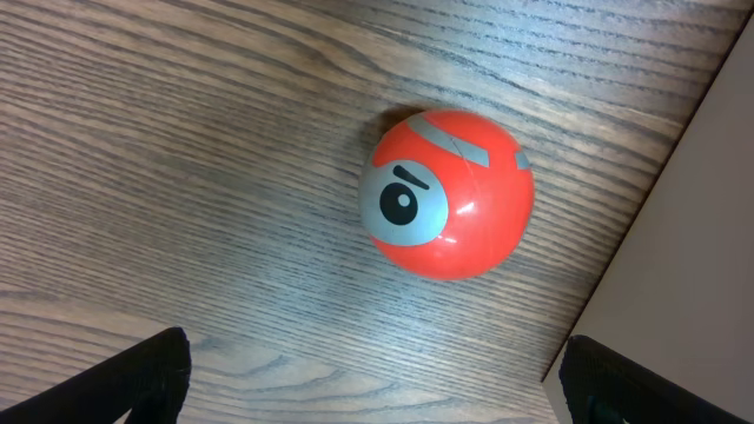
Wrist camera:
### Does the orange toy at pixel x=445, y=184 measure less than 3cm from side to side?
no

### Find the depth of the orange toy at pixel x=445, y=184.
10.7cm

